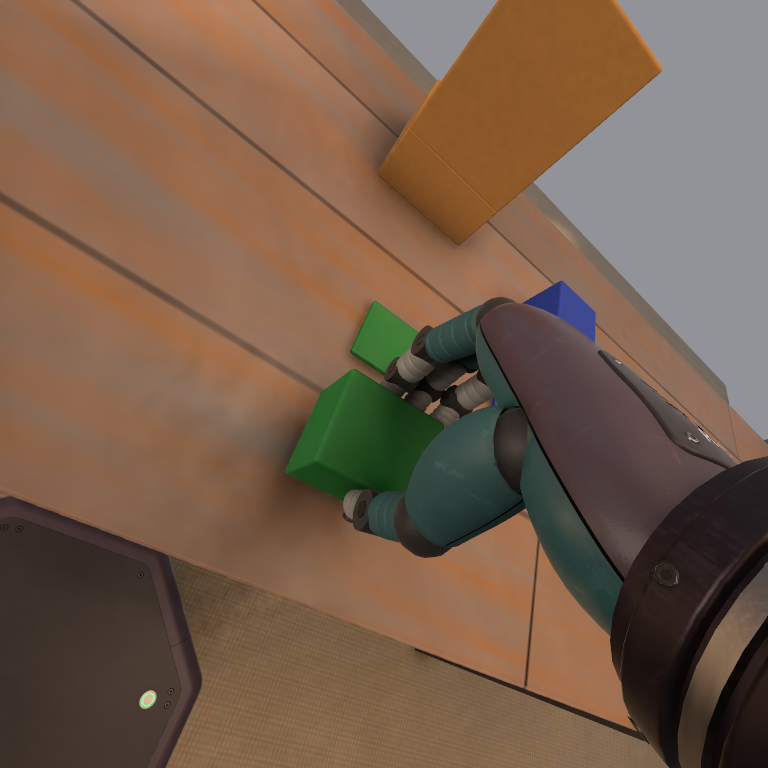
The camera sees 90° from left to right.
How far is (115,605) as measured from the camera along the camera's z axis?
1.797 ft

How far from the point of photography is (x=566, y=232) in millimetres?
2437

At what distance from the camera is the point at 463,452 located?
0.10 meters

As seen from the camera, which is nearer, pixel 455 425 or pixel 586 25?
pixel 455 425

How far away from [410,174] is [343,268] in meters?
0.12

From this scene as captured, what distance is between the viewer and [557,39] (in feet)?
0.76

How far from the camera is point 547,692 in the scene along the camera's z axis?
10.27 inches

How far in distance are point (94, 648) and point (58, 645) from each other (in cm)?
4.2

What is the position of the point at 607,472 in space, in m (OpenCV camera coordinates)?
(0.042, 0.017, 0.072)

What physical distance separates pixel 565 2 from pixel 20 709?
0.87 meters

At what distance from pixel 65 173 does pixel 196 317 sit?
0.313ft

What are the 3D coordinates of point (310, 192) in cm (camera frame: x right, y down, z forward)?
(-5.5, -14.3, 28.6)

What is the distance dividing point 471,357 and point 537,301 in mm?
204

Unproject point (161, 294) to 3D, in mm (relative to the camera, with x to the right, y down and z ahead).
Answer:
(-119, -48, 205)

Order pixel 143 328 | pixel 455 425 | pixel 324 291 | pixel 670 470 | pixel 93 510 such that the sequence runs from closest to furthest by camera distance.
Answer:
pixel 670 470 → pixel 455 425 → pixel 93 510 → pixel 143 328 → pixel 324 291

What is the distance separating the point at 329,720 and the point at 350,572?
942 mm

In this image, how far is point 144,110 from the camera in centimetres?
23.3

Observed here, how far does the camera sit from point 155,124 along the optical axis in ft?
0.77

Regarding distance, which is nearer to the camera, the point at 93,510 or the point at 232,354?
the point at 93,510

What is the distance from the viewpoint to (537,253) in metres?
0.45

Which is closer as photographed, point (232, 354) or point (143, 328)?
point (143, 328)

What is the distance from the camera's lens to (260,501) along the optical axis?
0.654 ft

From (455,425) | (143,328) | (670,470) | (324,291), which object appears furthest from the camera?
(324,291)
